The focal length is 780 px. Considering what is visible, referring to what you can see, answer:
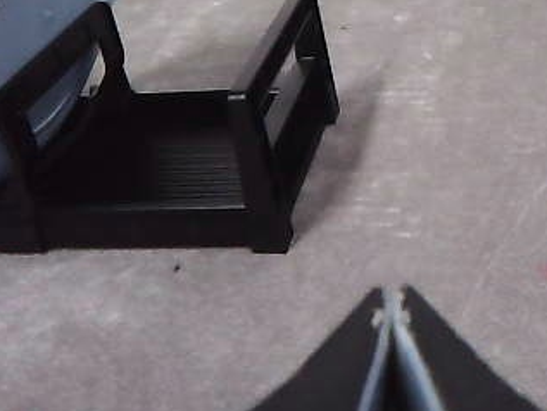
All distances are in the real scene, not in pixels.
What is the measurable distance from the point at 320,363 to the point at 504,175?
270 mm

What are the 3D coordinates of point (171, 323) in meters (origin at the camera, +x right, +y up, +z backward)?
(-0.039, -0.047, -0.323)

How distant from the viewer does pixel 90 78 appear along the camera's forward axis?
440 mm

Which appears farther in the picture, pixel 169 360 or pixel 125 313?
pixel 125 313

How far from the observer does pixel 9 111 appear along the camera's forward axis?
0.346 m

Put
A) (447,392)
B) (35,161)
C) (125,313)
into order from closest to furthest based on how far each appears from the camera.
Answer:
(447,392), (125,313), (35,161)

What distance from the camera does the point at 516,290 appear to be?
0.291 metres

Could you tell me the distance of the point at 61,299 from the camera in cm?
35.2

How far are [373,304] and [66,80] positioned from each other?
0.309 meters

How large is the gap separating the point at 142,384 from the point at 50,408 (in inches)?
1.28

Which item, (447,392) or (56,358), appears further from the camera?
(56,358)

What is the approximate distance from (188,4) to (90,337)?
34.8 centimetres

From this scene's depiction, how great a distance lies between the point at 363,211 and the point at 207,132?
118 millimetres

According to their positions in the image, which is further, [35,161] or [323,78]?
[323,78]

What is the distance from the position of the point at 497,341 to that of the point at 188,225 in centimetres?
14.7

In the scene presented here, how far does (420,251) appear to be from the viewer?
1.057 ft

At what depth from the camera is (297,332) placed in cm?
30.3

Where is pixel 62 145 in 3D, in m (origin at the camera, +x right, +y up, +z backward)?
(-0.101, 0.030, -0.398)

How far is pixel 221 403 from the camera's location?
0.284 m

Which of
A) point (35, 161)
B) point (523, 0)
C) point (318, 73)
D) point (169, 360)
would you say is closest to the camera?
point (169, 360)

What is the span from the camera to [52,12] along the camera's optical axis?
372 millimetres

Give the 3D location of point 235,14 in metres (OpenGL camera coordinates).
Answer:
(-0.028, 0.140, -0.574)

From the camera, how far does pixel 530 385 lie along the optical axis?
0.840 ft
